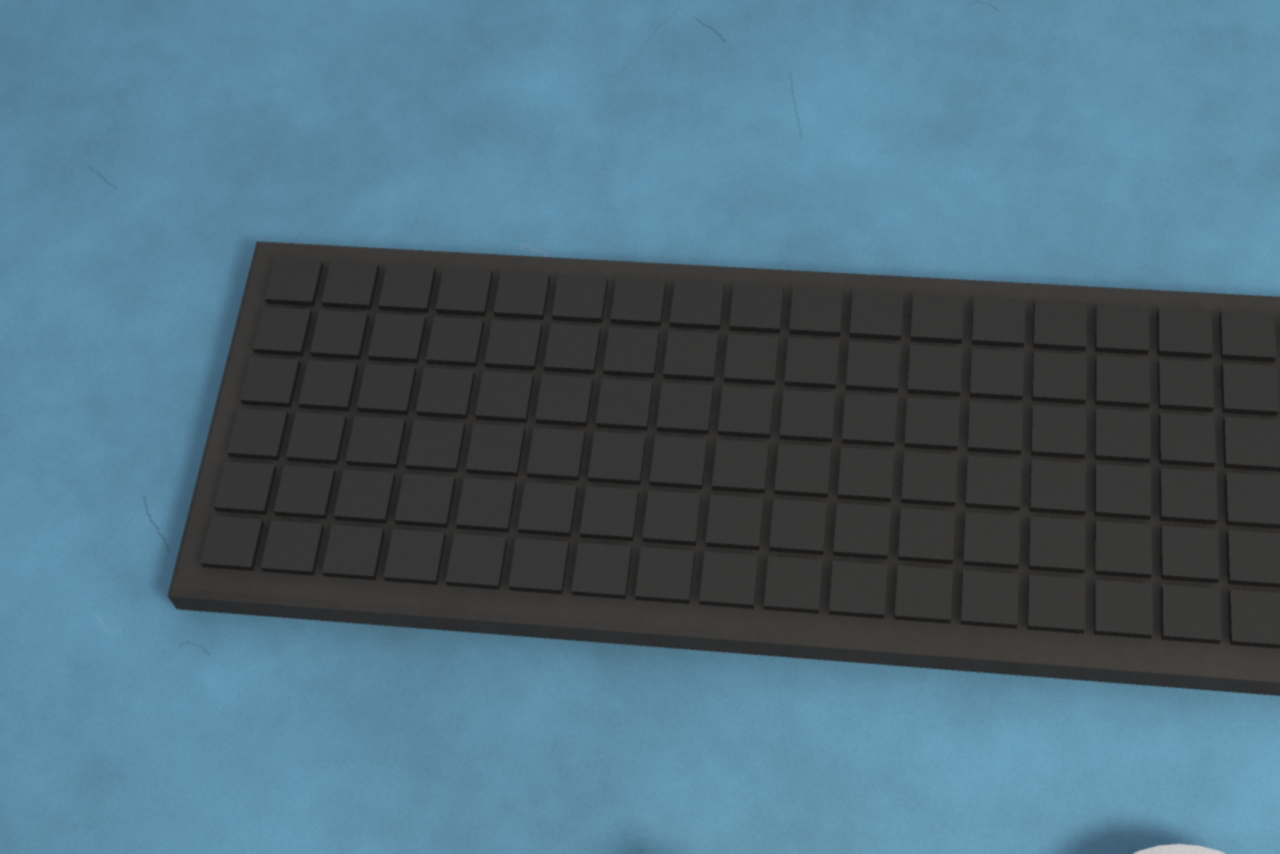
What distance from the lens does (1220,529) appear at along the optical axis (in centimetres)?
57.0

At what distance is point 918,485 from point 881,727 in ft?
0.240

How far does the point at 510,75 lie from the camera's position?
0.690 metres

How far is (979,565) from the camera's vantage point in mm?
569

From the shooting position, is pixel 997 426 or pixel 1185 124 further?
pixel 1185 124

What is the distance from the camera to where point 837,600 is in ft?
1.853

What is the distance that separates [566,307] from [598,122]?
0.089m

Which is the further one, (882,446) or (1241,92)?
(1241,92)

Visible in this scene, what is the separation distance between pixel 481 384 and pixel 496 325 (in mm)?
22

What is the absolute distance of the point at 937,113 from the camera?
2.192 feet

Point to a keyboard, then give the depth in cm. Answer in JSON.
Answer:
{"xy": [750, 463], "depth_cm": 58.9}

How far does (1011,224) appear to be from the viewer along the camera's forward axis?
64.4cm

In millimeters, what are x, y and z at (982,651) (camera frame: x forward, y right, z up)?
(557, 98, -65)

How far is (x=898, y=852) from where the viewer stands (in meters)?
0.545

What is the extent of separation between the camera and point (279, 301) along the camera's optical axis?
2.073 feet

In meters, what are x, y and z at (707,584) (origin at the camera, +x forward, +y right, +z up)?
(0.570, 0.020, -0.046)

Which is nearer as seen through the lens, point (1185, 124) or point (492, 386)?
point (492, 386)

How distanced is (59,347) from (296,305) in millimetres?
85
